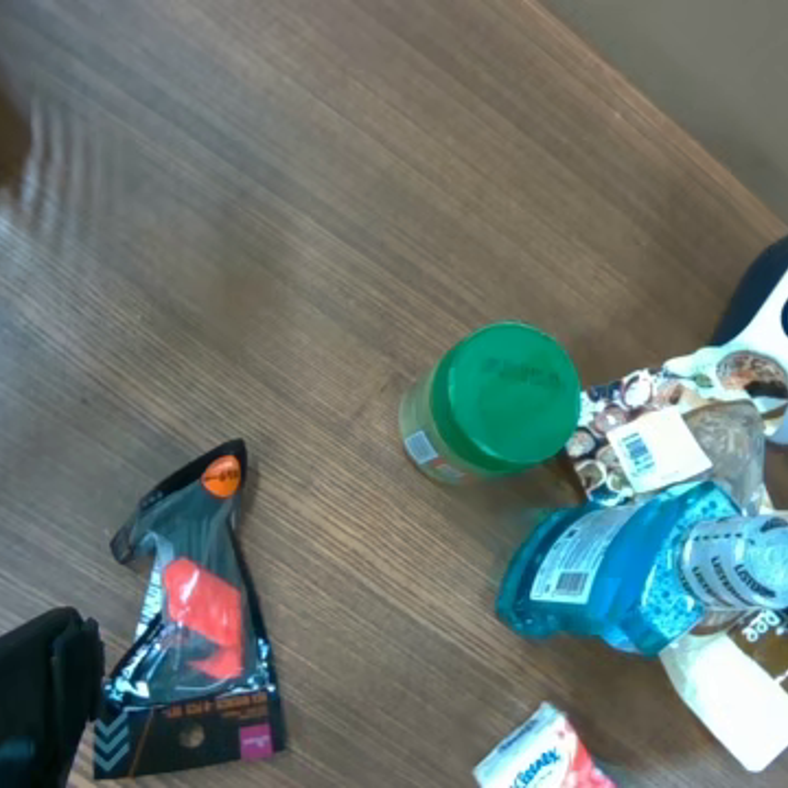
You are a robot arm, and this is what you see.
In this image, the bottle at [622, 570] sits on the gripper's right.
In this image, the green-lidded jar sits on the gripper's right.
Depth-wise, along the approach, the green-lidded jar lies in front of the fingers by 8.1 inches.
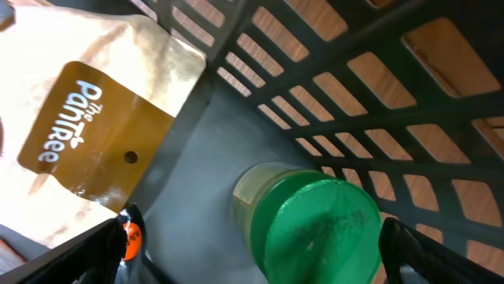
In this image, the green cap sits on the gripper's right.
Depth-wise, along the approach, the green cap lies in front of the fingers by 0.6 inches.
